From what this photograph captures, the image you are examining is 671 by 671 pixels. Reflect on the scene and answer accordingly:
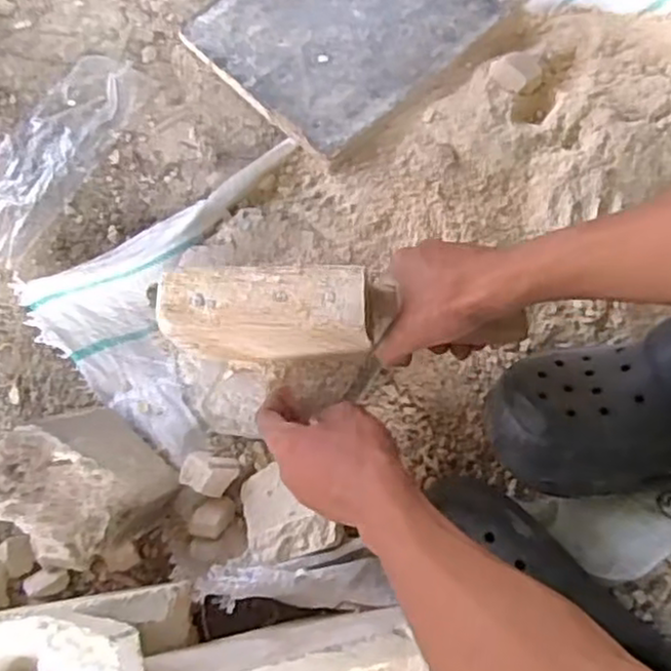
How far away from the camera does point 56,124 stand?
735 mm

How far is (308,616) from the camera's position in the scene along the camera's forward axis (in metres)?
0.57

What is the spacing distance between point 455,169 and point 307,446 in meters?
0.31

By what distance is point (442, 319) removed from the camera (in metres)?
0.48

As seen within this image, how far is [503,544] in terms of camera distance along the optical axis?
0.51 meters

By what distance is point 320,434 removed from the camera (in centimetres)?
49.5

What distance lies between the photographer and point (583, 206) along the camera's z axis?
613 mm

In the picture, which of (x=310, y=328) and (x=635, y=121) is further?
(x=635, y=121)

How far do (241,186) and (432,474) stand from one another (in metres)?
0.32

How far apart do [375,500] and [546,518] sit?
21.6 cm

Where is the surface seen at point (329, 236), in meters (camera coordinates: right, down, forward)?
(-0.005, -0.088, 0.645)

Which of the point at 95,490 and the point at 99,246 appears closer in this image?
the point at 95,490

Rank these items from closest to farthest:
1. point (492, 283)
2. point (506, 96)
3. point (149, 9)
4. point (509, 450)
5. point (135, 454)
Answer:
point (492, 283)
point (509, 450)
point (135, 454)
point (506, 96)
point (149, 9)

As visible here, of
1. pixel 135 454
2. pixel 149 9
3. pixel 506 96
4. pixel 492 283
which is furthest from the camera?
pixel 149 9

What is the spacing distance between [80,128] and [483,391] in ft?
1.54

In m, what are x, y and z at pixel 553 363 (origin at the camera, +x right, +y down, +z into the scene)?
(0.173, 0.022, 0.572)

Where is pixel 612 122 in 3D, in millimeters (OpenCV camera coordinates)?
(246, -189, 629)

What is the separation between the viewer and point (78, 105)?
0.74 meters

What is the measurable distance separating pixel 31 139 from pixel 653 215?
0.60 metres

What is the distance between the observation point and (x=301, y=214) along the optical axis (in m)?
0.68

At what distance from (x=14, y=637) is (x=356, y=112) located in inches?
20.08

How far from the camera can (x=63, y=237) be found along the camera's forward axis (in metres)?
0.71

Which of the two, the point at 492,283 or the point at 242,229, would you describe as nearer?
the point at 492,283
